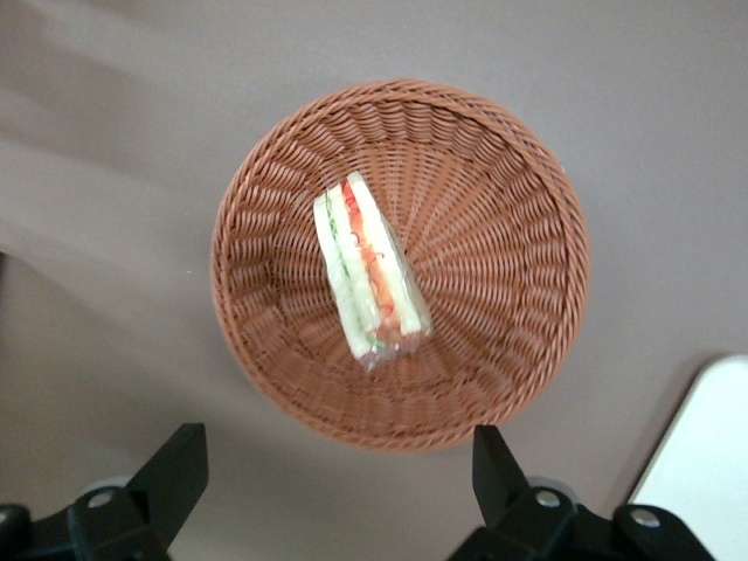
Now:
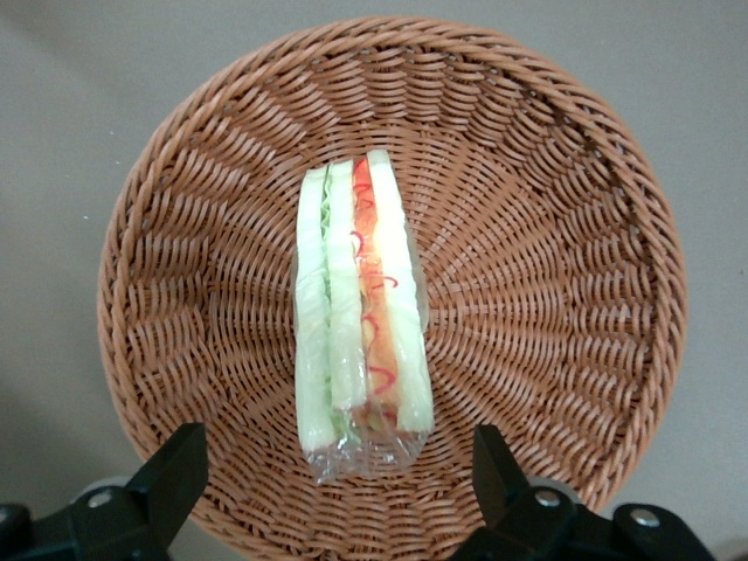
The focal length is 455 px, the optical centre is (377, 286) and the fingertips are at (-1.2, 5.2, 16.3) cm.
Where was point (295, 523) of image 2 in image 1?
[354, 411]
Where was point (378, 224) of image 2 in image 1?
[364, 223]
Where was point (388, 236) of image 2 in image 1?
[372, 228]
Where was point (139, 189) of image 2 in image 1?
[226, 216]
